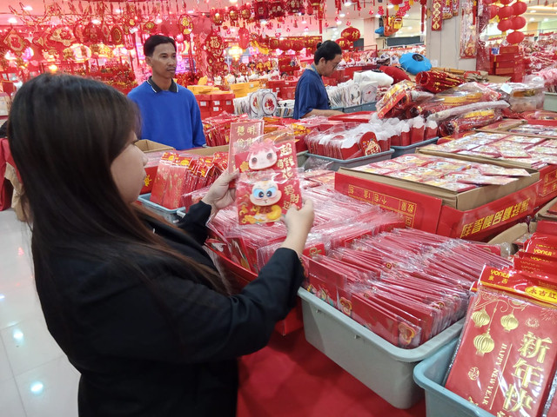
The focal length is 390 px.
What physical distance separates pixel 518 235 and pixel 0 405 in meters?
2.65

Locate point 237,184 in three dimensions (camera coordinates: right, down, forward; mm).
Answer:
(-141, -82, 1339)

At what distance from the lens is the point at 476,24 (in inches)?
225

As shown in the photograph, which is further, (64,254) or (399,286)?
(399,286)

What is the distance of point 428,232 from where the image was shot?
1.38m

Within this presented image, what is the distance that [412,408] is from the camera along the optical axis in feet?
3.14

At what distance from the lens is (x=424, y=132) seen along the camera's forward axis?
2.66 m

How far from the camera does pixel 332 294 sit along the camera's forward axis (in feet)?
3.25

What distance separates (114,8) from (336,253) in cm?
1787

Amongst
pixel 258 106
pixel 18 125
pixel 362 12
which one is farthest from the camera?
pixel 362 12

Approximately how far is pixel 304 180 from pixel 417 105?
1.54 m

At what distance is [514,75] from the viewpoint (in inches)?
204

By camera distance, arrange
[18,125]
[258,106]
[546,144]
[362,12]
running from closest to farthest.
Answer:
[18,125] → [546,144] → [258,106] → [362,12]

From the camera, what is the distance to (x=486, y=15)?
18.8ft

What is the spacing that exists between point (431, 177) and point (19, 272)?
375 cm

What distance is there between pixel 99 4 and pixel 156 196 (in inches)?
317

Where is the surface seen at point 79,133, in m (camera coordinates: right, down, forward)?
(-0.36, -0.14, 0.72)

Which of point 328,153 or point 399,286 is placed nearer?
point 399,286

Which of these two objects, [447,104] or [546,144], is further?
[447,104]

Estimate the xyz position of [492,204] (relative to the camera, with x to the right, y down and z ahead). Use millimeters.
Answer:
(765, -14, 1407)

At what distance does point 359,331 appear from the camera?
0.89 m

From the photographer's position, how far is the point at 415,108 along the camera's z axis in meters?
2.88

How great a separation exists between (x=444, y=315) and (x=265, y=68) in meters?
16.1
